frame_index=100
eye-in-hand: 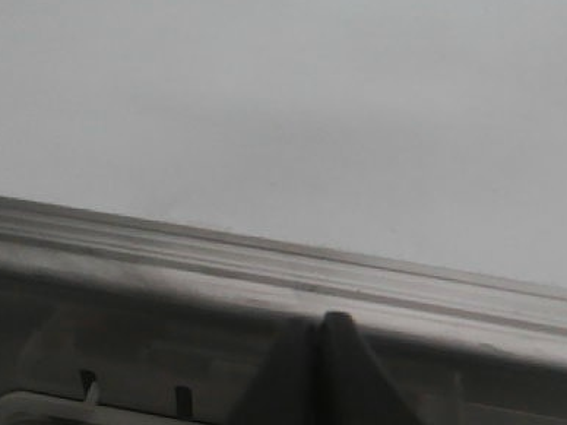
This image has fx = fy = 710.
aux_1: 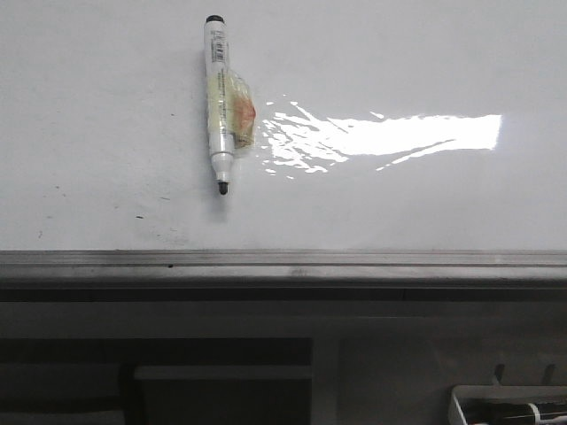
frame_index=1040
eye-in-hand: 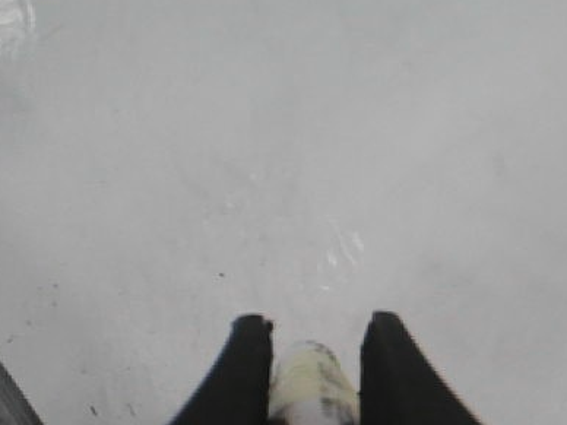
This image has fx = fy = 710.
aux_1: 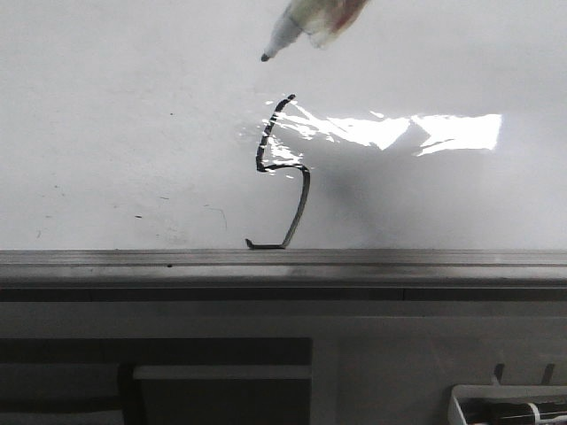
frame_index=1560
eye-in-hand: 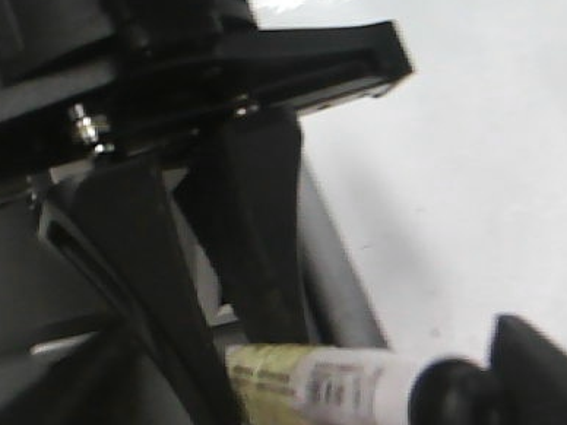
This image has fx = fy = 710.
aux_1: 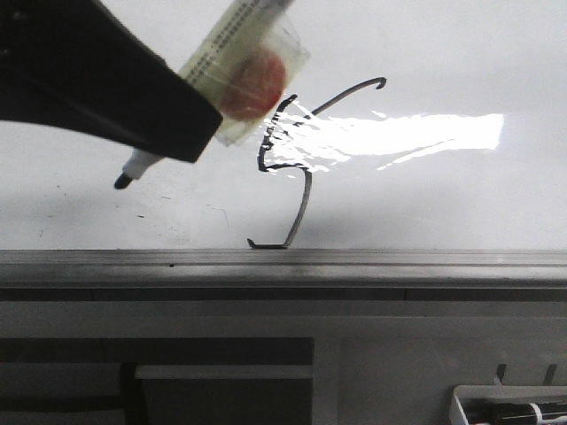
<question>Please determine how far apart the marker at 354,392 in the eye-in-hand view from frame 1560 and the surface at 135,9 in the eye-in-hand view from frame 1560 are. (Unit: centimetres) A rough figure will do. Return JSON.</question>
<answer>{"value_cm": 9}</answer>
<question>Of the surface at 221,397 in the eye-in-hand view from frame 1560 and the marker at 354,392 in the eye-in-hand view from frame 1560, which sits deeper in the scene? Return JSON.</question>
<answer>{"value": "surface at 221,397 in the eye-in-hand view from frame 1560"}</answer>
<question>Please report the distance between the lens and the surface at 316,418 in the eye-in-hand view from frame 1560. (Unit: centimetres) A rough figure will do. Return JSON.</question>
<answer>{"value_cm": 13}</answer>
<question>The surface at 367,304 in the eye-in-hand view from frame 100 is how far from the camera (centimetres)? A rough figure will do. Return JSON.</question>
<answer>{"value_cm": 18}</answer>
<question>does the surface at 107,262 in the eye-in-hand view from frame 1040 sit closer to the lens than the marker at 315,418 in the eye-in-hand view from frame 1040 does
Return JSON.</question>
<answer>{"value": false}</answer>
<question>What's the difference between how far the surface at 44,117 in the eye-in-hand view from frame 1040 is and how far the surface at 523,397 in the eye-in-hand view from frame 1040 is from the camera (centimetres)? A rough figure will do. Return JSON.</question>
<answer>{"value_cm": 15}</answer>
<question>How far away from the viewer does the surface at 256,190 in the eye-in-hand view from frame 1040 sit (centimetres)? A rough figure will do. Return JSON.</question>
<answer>{"value_cm": 28}</answer>
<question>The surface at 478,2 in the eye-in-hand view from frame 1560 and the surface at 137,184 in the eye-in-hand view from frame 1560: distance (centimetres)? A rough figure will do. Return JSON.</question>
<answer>{"value_cm": 26}</answer>
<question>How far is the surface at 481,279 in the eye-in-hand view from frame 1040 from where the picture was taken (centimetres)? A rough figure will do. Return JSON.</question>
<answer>{"value_cm": 22}</answer>
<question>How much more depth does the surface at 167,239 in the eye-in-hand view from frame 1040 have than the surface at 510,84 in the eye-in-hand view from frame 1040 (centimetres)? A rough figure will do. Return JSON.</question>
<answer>{"value_cm": 7}</answer>
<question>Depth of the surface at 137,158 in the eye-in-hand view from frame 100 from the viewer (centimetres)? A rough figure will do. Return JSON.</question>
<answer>{"value_cm": 20}</answer>
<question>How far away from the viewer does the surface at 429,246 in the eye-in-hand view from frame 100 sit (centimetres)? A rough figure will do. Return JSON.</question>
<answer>{"value_cm": 19}</answer>
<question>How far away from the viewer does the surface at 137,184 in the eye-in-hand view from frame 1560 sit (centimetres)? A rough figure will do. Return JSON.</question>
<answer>{"value_cm": 16}</answer>
